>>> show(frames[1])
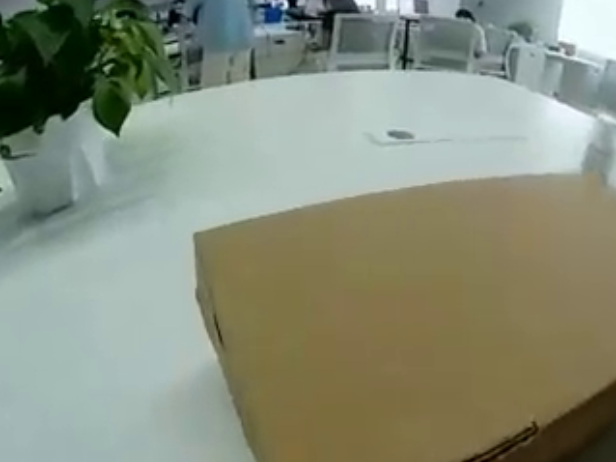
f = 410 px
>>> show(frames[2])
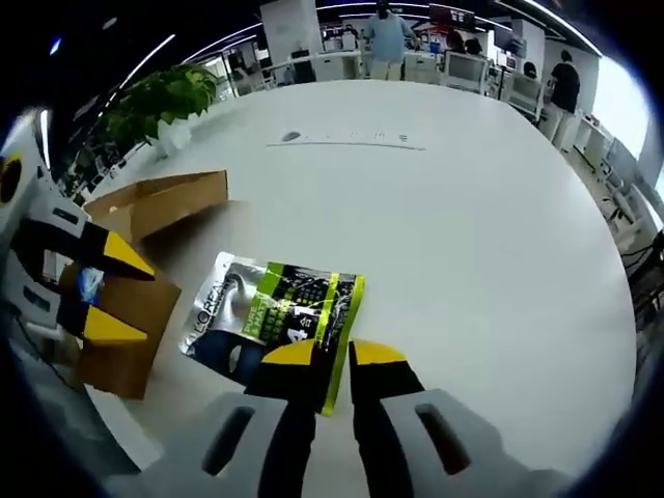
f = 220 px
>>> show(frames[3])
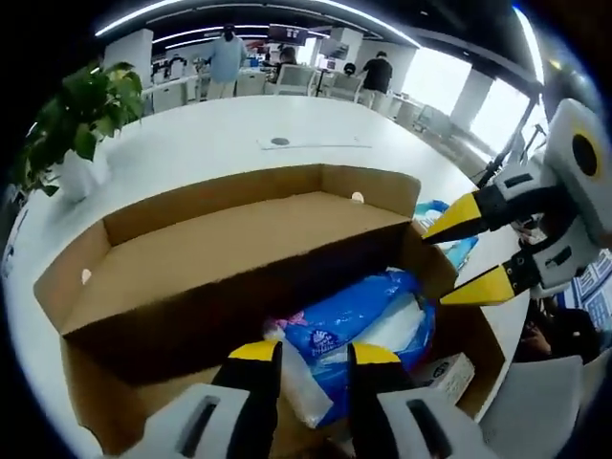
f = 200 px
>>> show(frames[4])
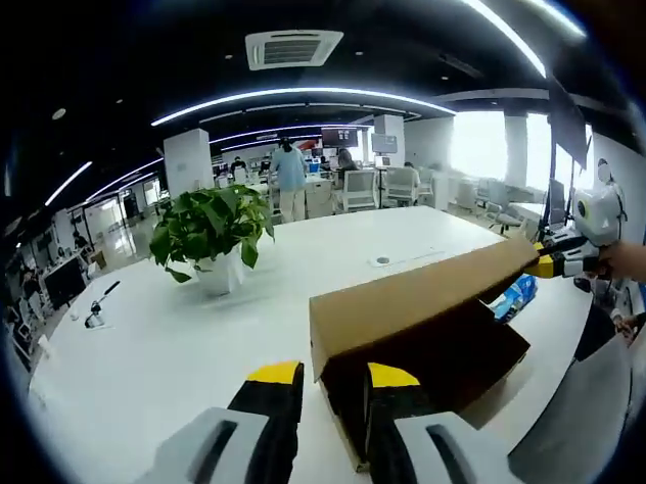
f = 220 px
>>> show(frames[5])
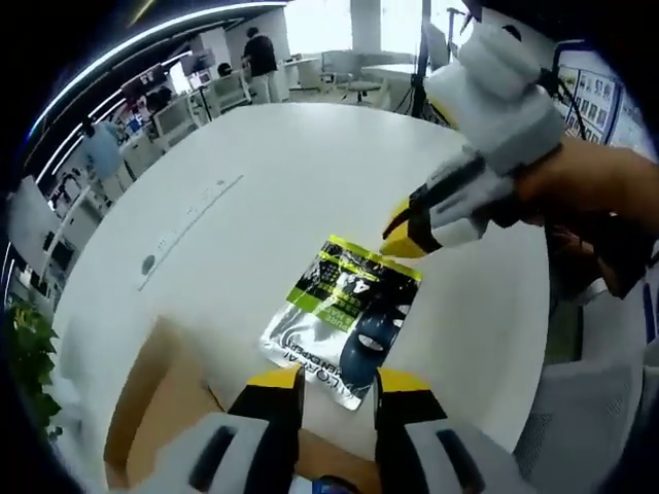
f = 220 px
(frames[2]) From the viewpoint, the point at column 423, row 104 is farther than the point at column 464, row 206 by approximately 22.7 centimetres.
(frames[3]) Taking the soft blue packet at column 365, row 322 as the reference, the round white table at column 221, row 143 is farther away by 21.5 centimetres.
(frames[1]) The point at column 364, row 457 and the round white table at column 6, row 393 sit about 28.6 centimetres from each other.
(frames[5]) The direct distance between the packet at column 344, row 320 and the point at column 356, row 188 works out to 20.2 centimetres.
